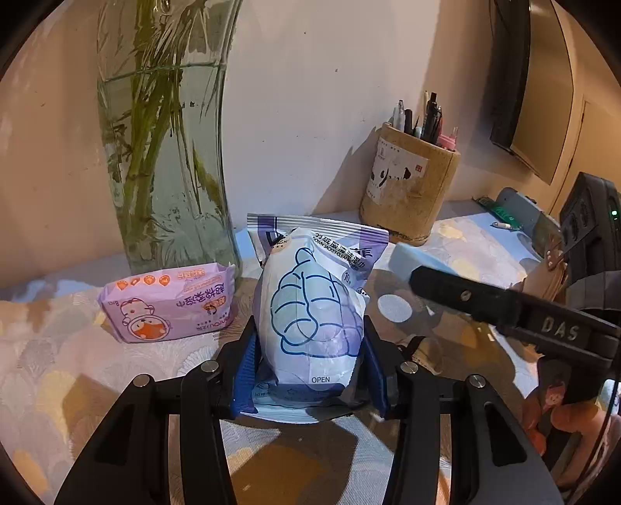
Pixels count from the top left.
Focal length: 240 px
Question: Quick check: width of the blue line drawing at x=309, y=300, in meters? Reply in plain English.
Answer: From the image, the width of the blue line drawing at x=309, y=300 is estimated at 0.039 m.

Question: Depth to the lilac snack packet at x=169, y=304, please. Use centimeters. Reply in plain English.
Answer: The range from the camera to the lilac snack packet at x=169, y=304 is 11.4 cm.

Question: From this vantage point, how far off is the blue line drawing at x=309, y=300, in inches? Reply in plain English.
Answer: The range from the camera to the blue line drawing at x=309, y=300 is 4.1 in.

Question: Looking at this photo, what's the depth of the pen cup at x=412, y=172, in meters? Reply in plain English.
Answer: The pen cup at x=412, y=172 sits 0.210 m from the camera.

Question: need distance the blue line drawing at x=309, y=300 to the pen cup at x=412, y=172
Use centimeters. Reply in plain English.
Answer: distance from the blue line drawing at x=309, y=300 to the pen cup at x=412, y=172 is roughly 18.0 cm

